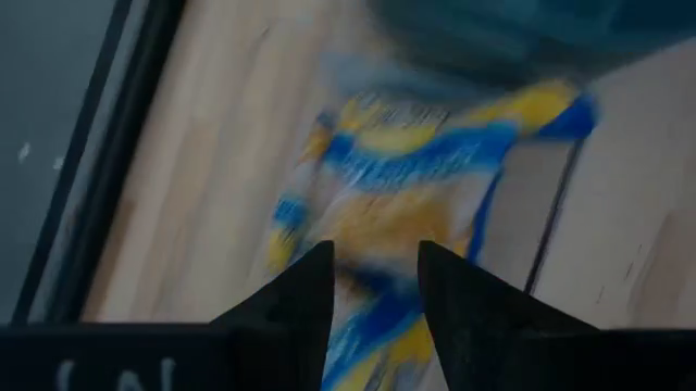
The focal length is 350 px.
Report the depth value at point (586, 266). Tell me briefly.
Point (586, 266) sits 8.8 in from the camera.
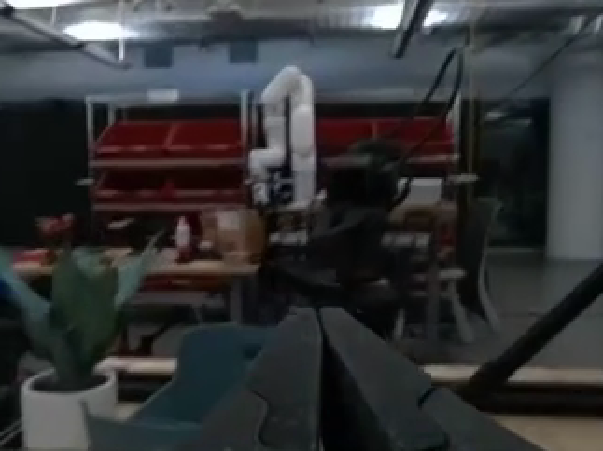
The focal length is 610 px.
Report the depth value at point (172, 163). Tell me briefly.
Point (172, 163) sits 136.6 in from the camera.
